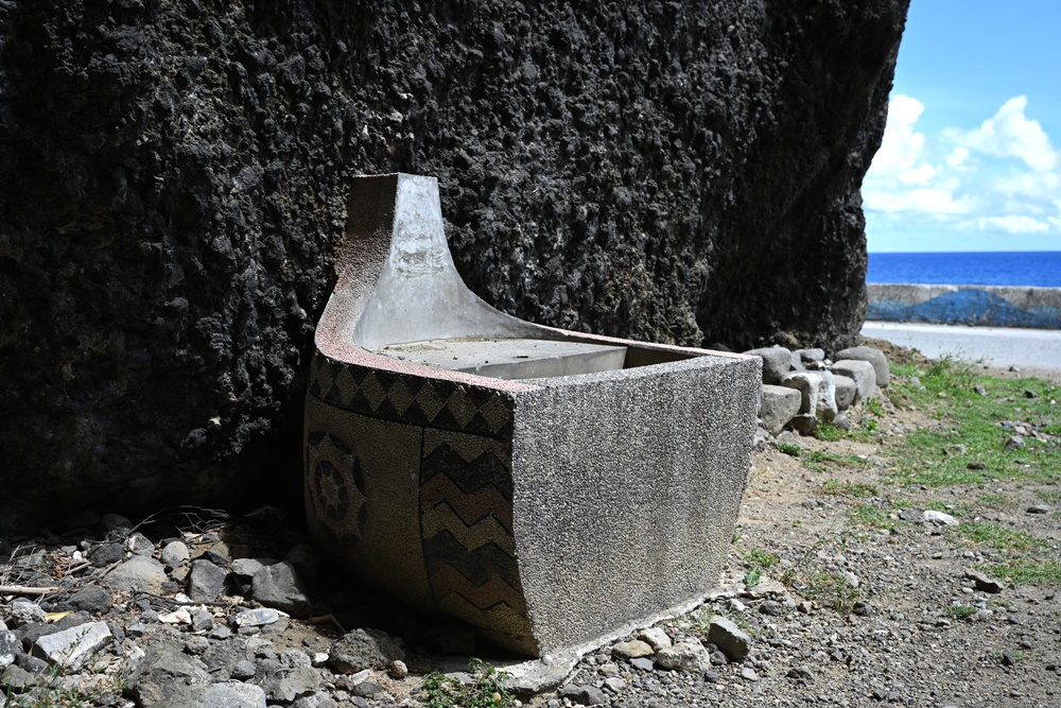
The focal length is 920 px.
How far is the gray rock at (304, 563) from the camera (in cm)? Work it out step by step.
Edge pixels: (289, 550), (316, 579)
Physical size ≈ 13.0 cm
Size in pixels = √((316 - 289)² + (579 - 550)²) = 40 px
Distance = focal length × physical size / size in pixels = 920 × 13.0 / 40 = 299.0 cm
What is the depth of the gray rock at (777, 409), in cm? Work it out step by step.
Edge pixels: (777, 385), (777, 435)
Physical size ≈ 32.2 cm
Size in pixels = 435 - 385 = 50 px
Distance = focal length × physical size / size in pixels = 920 × 32.2 / 50 = 592.5 cm
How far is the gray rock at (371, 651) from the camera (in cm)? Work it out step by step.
Edge pixels: (328, 654), (402, 644)
Physical size ≈ 21.0 cm
Size in pixels = √((402 - 328)² + (654 - 644)²) = 75 px
Distance = focal length × physical size / size in pixels = 920 × 21.0 / 75 = 257.6 cm
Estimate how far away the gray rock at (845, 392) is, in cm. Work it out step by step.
Edge pixels: (840, 374), (843, 411)
Physical size ≈ 26.4 cm
Size in pixels = √((843 - 840)² + (411 - 374)²) = 37 px
Distance = focal length × physical size / size in pixels = 920 × 26.4 / 37 = 656.4 cm
